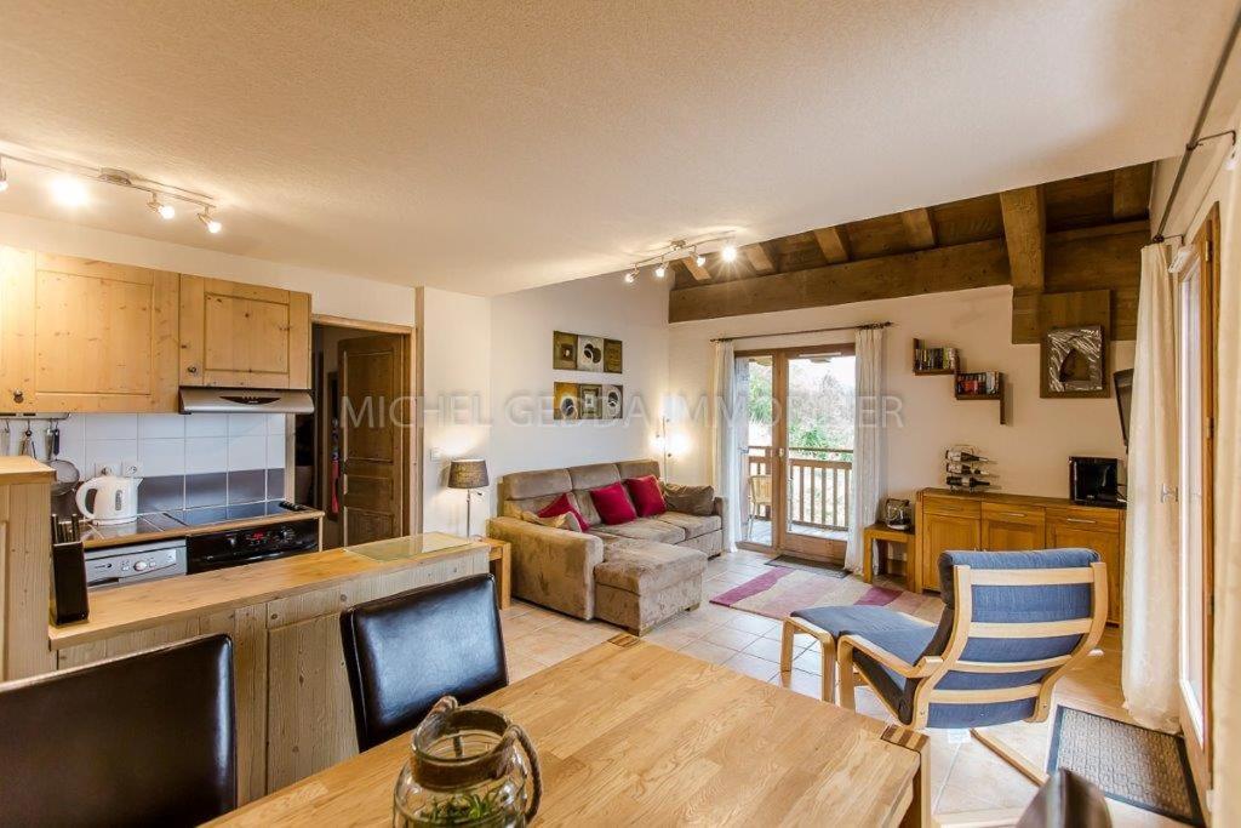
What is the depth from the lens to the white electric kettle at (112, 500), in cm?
282.4
